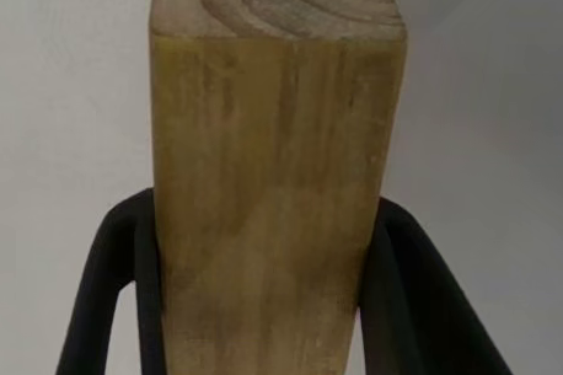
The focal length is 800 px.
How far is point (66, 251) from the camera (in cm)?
17.3
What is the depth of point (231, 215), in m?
0.104
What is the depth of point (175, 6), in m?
0.094
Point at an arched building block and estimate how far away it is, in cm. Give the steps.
Position in the image: (274, 169)
Edge pixels: (154, 165), (385, 165)
Size in pixels = 385 - 154 = 231 px
Actual size ≈ 2.9 cm
Distance = focal length · actual size / size in pixels = 800 · 2.9 / 231 = 10.0 cm
